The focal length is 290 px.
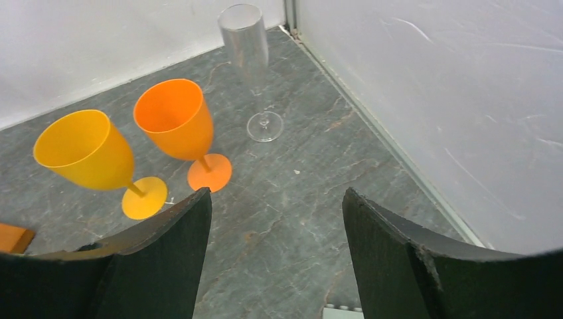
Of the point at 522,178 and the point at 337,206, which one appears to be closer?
the point at 522,178

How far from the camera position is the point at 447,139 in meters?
0.397

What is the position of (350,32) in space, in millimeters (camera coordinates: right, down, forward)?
(125, -227, 509)

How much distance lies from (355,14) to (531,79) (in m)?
0.288

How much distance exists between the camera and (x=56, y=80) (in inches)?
23.04

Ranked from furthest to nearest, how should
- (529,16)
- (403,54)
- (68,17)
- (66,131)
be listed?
(68,17)
(403,54)
(66,131)
(529,16)

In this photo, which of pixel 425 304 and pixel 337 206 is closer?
pixel 425 304

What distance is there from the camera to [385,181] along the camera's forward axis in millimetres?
436

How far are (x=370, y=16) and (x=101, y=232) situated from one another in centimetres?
52.8

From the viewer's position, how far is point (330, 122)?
19.89 inches

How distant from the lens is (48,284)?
0.048m

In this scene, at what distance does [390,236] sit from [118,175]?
0.356 meters

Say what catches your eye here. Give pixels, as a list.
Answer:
- clear flute [246, 46]
- orange glass [176, 119]
- yellow-orange glass [82, 149]

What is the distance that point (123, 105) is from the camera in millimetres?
581

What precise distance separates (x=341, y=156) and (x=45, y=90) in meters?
0.615

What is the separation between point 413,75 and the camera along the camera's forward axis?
406mm

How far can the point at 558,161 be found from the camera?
0.889ft

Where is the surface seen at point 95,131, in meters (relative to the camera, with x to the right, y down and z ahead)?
(-0.235, -0.037, 0.363)
